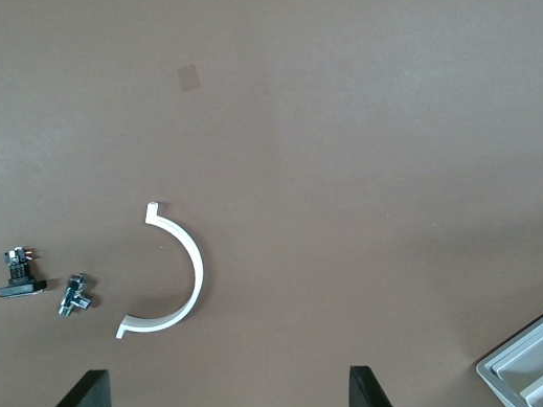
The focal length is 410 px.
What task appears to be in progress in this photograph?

Possibly sorting small parts

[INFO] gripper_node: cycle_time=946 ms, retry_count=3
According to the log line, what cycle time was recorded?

946 ms

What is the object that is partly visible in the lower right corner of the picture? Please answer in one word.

Tray

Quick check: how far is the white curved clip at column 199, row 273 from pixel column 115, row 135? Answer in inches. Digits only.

8

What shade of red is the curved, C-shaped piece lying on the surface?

It is white, not red.

